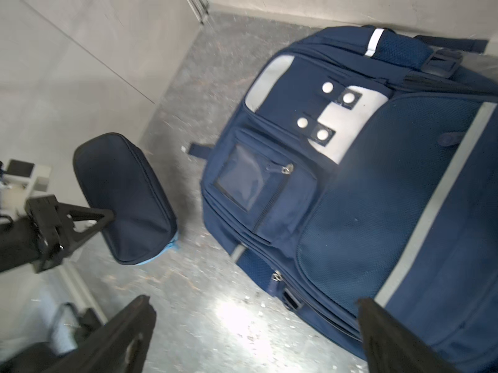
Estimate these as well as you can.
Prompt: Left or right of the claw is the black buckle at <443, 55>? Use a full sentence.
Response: To bring the tool in line with the black buckle at <443, 55>, nudge it right.

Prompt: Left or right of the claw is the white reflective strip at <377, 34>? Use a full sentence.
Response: To bring the tool in line with the white reflective strip at <377, 34>, nudge it right.

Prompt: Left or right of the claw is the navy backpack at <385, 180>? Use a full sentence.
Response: To bring the tool in line with the navy backpack, nudge it right.

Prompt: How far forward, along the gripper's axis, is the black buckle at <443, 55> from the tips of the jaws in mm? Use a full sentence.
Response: Along the tool axis, the black buckle at <443, 55> sits beyond the tool tip by 240 mm.

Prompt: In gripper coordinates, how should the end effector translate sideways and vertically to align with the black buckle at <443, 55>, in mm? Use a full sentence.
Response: The alignment correction needed for the black buckle at <443, 55> in the gripper frame is 227 mm right and 109 mm up.

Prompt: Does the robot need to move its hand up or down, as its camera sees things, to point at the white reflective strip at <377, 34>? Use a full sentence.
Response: In this camera frame, the fingers aim at the white reflective strip at <377, 34> once they move up.

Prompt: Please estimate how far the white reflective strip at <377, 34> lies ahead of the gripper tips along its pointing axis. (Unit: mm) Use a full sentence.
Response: Moving straight along its axis, the tool tip reaches the level of the white reflective strip at <377, 34> after 294 mm.

